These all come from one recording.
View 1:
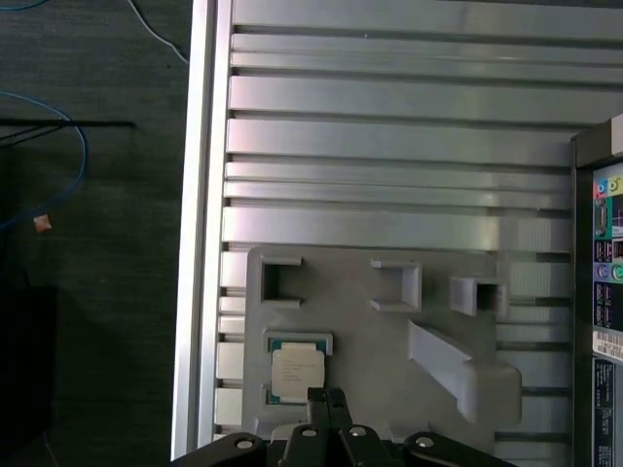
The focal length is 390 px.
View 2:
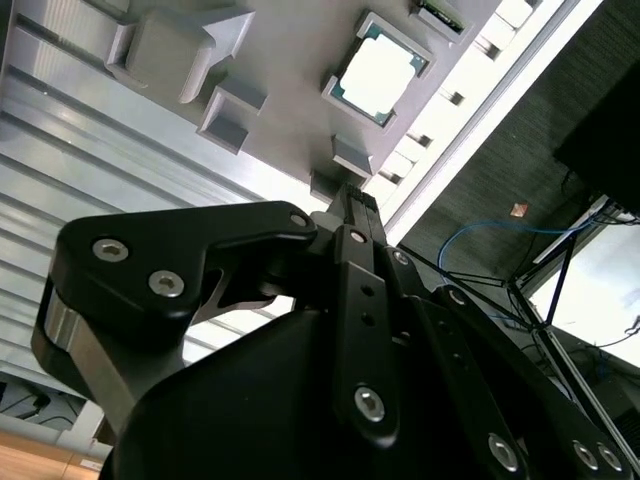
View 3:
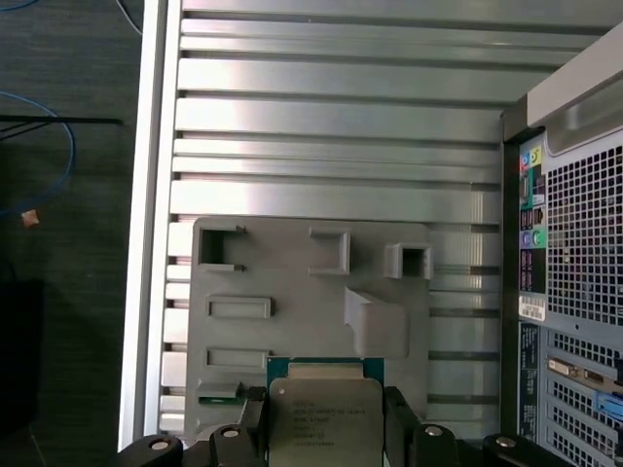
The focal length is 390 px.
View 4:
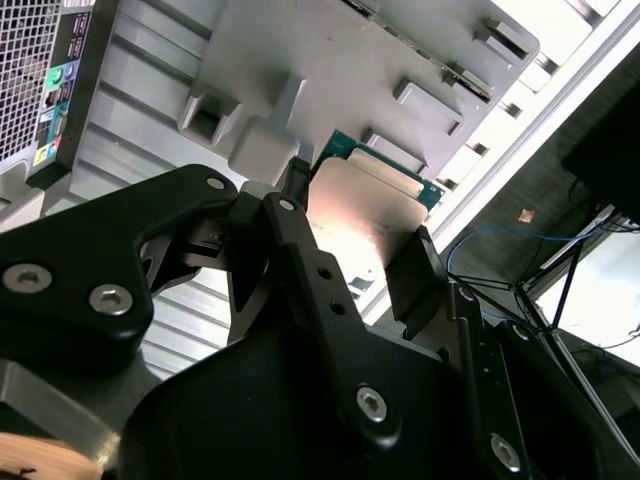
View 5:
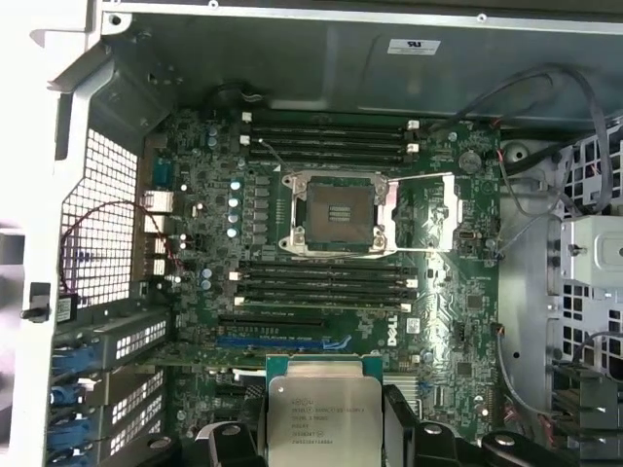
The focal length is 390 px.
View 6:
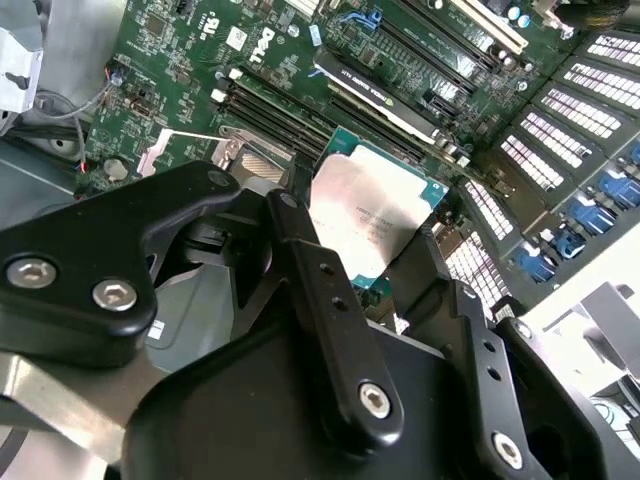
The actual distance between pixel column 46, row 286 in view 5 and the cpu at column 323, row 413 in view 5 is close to 14.8 centimetres.
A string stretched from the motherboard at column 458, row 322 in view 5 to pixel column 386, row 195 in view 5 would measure 12.7 centimetres.
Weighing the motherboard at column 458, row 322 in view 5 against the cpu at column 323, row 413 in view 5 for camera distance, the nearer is the cpu.
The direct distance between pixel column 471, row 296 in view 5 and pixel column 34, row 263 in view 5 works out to 31.6 centimetres.
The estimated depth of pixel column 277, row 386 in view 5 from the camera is 13.8 centimetres.
